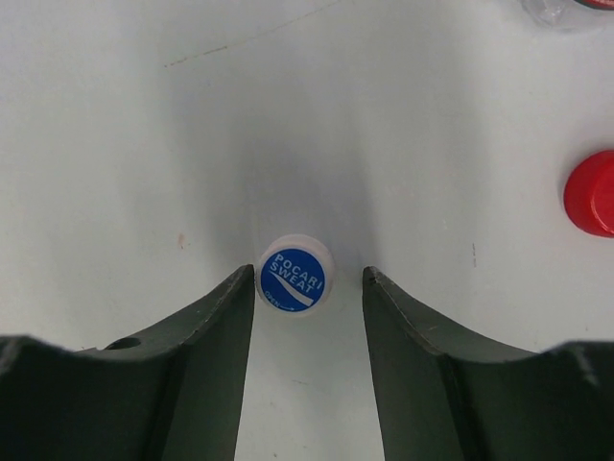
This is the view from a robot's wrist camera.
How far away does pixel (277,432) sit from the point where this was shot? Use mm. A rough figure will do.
Approximately 165 millimetres
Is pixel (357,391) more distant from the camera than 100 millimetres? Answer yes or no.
Yes
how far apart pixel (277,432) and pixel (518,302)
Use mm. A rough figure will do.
Approximately 116 millimetres
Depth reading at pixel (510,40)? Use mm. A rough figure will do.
Approximately 134 millimetres
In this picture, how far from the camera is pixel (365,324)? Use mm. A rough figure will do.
Approximately 152 millimetres
